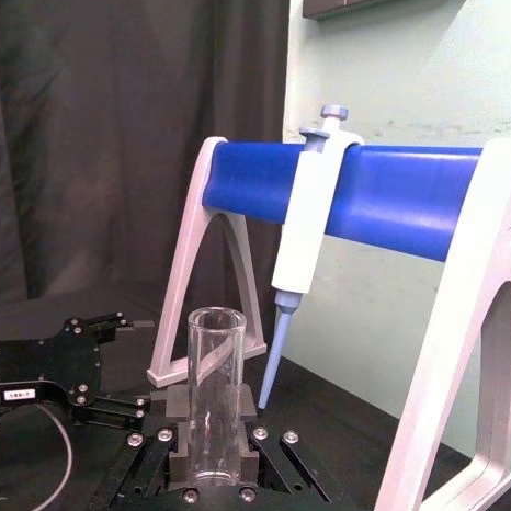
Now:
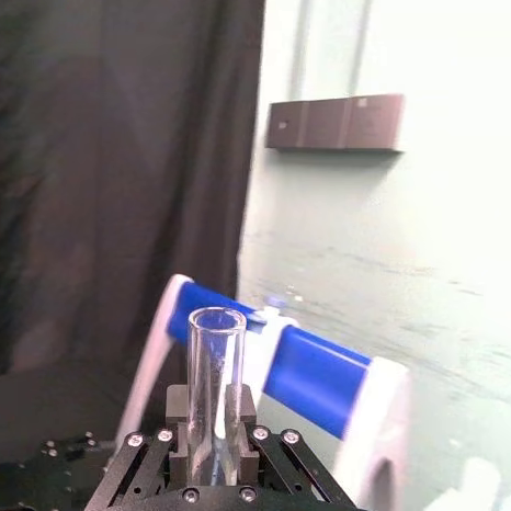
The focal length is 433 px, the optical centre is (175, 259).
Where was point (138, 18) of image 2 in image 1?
out of view
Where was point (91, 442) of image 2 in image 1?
[123, 321]
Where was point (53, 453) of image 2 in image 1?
[78, 331]
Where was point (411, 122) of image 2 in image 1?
out of view
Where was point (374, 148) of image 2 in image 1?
out of view
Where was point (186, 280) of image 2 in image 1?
[220, 140]
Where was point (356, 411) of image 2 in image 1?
[464, 212]
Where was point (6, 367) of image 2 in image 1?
[39, 292]
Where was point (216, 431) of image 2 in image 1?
moved
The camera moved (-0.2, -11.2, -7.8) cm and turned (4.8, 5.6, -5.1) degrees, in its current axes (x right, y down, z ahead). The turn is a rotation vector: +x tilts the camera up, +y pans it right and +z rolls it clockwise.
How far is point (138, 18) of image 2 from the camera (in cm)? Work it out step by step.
Same point in image 1: out of view, so can't triangulate
Depth by eye ≈ 75.0 cm
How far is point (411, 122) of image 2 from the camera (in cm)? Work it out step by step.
Same point in image 1: out of view, so can't triangulate
Depth by eye ≈ 68.4 cm
